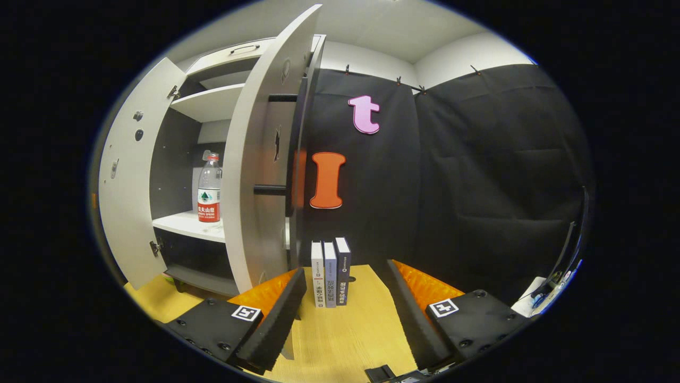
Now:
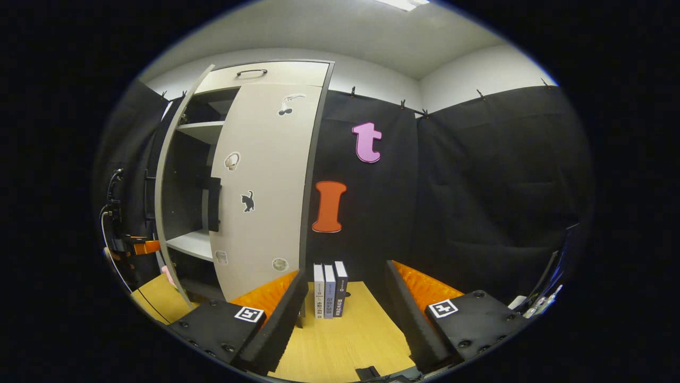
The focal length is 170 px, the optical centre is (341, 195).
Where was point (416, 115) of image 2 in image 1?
[413, 91]
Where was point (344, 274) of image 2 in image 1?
[346, 250]
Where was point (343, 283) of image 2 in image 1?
[345, 261]
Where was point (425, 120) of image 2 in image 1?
[423, 96]
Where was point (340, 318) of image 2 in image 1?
[345, 306]
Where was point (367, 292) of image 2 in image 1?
[374, 277]
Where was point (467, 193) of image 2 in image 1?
[474, 163]
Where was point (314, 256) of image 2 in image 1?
[312, 234]
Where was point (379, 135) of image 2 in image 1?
[376, 107]
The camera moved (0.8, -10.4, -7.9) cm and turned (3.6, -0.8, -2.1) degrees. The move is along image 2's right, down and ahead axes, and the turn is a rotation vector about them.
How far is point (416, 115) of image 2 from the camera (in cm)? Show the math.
Match in image 1: (413, 91)
Lens distortion: too large to triangulate
Estimated depth ~ 112.9 cm
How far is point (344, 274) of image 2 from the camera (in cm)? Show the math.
Match in image 1: (346, 250)
Lens distortion: too large to triangulate
Estimated depth ~ 54.6 cm
